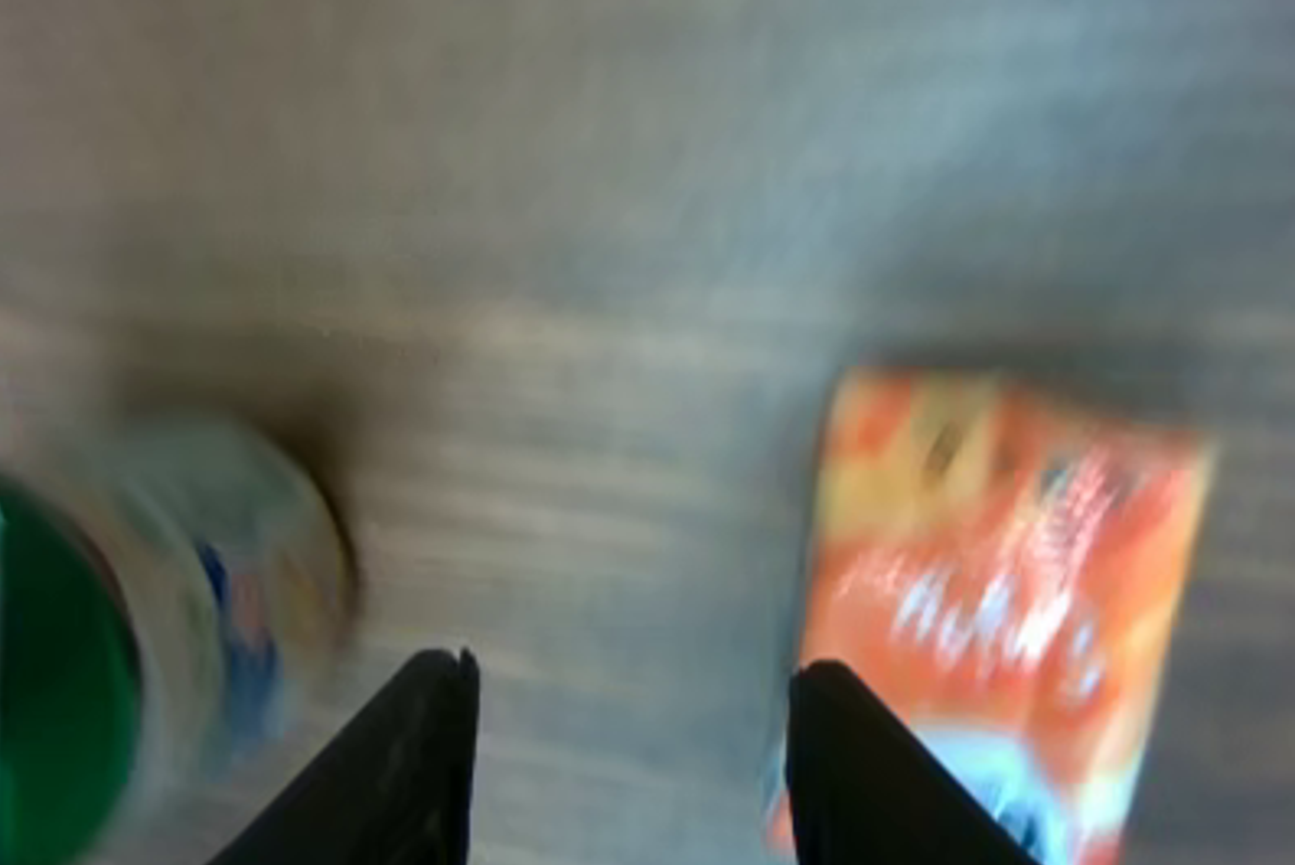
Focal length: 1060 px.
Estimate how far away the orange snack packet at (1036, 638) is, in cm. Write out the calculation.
Actual span ~ 4.8 cm
Endpoints: (813, 585), (1159, 668)
Span in pixels = sqrt((1159 - 813)**2 + (668 - 585)**2) = 356 px
Distance = focal length * actual span / span in pixels = 1060 * 4.8 / 356 = 14.3 cm
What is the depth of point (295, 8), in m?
0.206
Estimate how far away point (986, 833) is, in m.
0.062
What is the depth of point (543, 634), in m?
0.198
